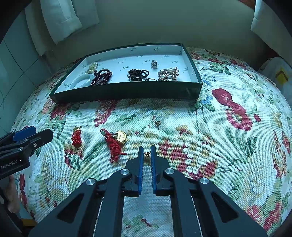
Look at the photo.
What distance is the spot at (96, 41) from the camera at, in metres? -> Roughly 0.425 m.
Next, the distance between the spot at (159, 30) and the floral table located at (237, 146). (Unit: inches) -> About 21.0 in, straight-line.
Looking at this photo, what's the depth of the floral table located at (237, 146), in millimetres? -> It's about 119 mm away.
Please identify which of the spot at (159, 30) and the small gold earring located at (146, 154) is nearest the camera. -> It's the small gold earring located at (146, 154).
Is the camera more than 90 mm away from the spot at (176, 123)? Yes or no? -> Yes
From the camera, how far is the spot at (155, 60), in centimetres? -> 26.3 cm from the camera.
